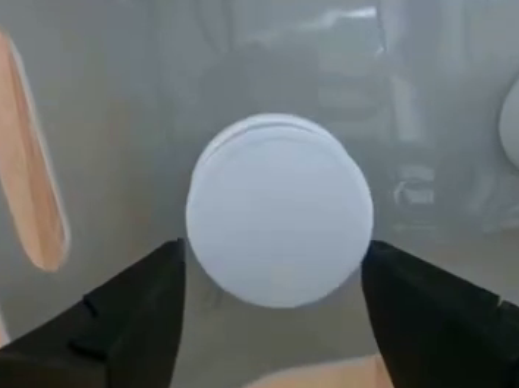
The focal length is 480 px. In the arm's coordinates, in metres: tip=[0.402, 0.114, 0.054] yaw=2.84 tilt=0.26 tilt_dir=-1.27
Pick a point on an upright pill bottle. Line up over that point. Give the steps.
Upright pill bottle: at (279, 211)
Going straight down, the gripper lands at: (271, 259)
Error right in the image ≈ 0.002 m
Error up in the image ≈ 0.014 m
Image right, in the arm's axes = (cos(yaw), sin(yaw)) = (cos(2.84), sin(2.84)) = (-0.955, 0.297)
Image up, in the arm's axes = (-sin(yaw), cos(yaw)) = (-0.297, -0.955)
Move = error right × image right + error up × image up = 0.002 × (-0.955, 0.297) + 0.014 × (-0.297, -0.955) = (-0.006, -0.013) m
Goal = tip + move = (0.402, 0.114) + (-0.006, -0.013) = (0.396, 0.101) m
Length of the move = √((-0.006)² + (-0.013)²) = 0.014 m
Lined up already (within 0.02 m)? 0.014 < 0.02, so yes
